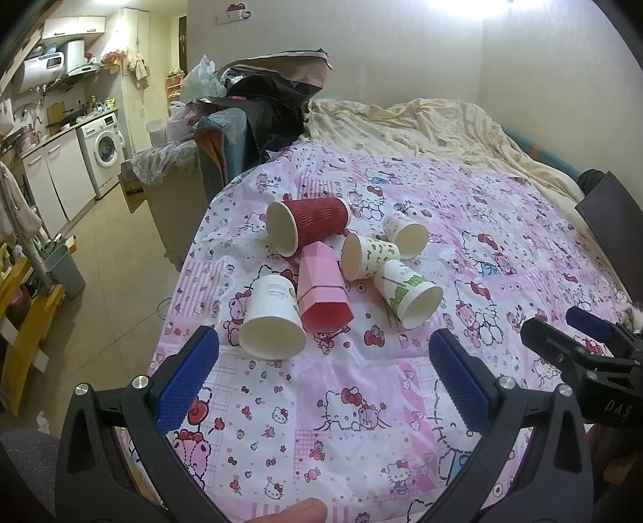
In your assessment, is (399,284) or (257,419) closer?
(257,419)

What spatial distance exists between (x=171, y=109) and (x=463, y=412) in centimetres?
106.4

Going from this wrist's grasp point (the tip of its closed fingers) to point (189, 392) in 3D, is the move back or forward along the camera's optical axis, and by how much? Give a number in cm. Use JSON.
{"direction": "back", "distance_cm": 5.5}

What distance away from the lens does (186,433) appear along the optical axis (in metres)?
0.170

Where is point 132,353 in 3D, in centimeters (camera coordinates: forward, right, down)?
(72.6, -77.0, 38.8)

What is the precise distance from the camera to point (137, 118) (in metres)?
1.952

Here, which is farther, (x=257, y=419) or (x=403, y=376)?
(x=403, y=376)

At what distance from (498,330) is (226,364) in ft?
1.289

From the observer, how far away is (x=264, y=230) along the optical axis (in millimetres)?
423

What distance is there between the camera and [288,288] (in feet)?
0.921

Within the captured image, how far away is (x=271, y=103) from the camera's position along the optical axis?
0.925m

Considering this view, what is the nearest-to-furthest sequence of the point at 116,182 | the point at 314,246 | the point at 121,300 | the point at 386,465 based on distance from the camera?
1. the point at 386,465
2. the point at 314,246
3. the point at 121,300
4. the point at 116,182

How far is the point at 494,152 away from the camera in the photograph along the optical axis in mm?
1056

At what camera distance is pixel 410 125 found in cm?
123.4

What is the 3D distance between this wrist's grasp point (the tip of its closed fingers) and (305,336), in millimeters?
118

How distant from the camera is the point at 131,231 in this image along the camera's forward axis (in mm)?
1258

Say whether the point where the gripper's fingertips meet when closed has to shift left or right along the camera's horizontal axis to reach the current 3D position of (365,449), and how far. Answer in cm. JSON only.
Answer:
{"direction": "right", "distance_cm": 4.2}

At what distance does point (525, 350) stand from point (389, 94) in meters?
1.656

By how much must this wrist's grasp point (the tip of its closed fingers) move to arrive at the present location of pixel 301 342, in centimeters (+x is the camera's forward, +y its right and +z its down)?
(11.3, -2.2, 5.2)

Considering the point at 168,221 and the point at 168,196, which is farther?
the point at 168,221

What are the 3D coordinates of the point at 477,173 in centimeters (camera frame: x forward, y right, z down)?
(83.1, 63.1, -34.3)

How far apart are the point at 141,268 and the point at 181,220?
21.87 inches

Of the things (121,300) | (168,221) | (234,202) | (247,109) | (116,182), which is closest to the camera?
(234,202)

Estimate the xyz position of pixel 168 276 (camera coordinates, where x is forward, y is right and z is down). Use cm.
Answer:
(101.5, -73.7, 9.1)

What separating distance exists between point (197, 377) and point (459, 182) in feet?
2.723

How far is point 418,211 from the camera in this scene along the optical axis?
1.794 ft

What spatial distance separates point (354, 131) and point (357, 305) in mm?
1040
